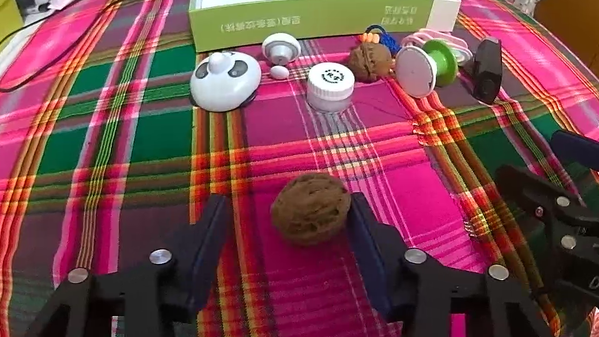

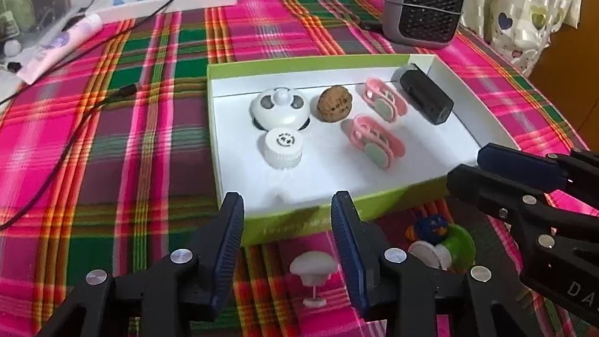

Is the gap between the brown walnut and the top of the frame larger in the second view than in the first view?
no

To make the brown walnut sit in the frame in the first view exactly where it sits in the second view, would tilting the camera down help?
yes

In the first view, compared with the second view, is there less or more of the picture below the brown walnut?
less

